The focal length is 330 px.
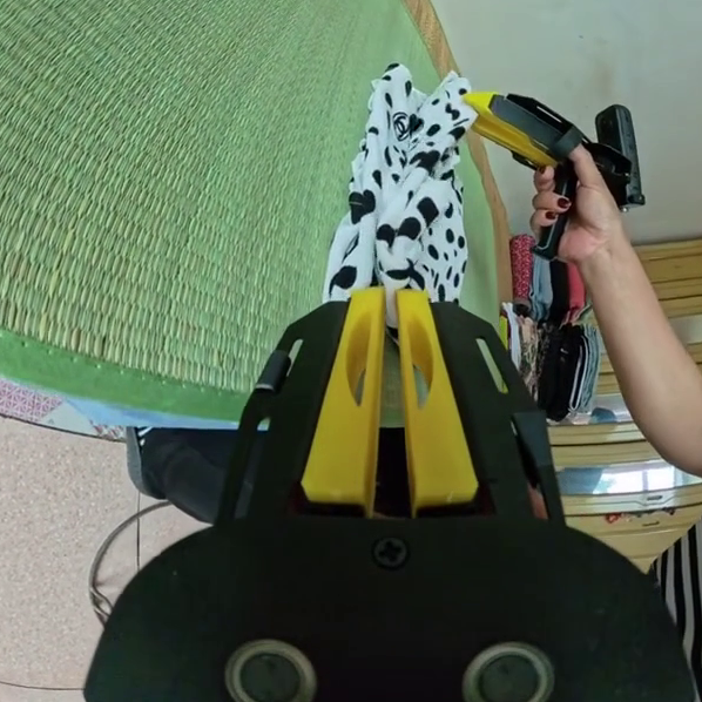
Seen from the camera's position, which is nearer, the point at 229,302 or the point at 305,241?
the point at 229,302

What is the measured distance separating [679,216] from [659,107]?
34.71 inches

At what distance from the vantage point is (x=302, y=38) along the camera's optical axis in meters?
0.202

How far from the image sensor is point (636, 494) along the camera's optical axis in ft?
4.114

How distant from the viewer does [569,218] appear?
0.260 meters

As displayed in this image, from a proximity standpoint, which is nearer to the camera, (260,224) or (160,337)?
(160,337)

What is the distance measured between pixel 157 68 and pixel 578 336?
1637mm

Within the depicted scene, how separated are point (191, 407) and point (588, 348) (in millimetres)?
1588

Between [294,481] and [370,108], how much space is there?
1.222 feet

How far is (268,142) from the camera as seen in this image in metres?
0.181

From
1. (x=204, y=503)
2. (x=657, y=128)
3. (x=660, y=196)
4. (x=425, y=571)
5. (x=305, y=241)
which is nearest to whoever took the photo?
(x=425, y=571)

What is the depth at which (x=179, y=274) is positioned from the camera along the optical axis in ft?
0.444

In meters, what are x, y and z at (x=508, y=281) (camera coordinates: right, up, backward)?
(0.697, 0.298, -1.324)

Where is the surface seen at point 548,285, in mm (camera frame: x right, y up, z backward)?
(950, 295, -1381)

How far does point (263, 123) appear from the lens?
176 mm

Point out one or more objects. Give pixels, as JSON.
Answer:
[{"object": "white polka dot short sleeve", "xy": [406, 198]}, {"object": "green mat", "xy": [116, 116]}]

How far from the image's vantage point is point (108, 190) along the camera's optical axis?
10.4 cm

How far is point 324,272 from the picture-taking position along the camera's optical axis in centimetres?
23.2
